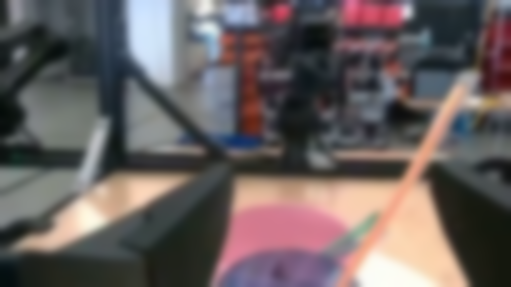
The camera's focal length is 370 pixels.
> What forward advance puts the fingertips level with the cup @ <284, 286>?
3.8 inches
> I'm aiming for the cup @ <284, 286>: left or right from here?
left
